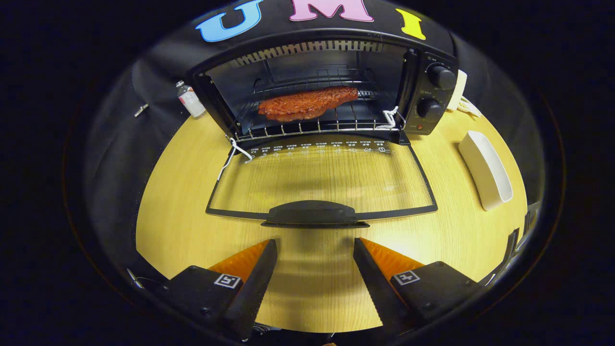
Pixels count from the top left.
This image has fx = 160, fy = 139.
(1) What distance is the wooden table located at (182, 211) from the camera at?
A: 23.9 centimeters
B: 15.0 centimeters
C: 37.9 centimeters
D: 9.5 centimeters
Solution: A
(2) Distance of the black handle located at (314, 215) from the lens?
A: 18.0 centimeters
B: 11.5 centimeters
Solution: A
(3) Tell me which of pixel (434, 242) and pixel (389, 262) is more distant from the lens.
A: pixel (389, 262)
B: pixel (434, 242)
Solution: B
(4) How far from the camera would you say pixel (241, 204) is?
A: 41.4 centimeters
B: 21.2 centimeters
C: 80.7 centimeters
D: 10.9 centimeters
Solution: B
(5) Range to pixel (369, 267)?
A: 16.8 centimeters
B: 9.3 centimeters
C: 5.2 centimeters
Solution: B
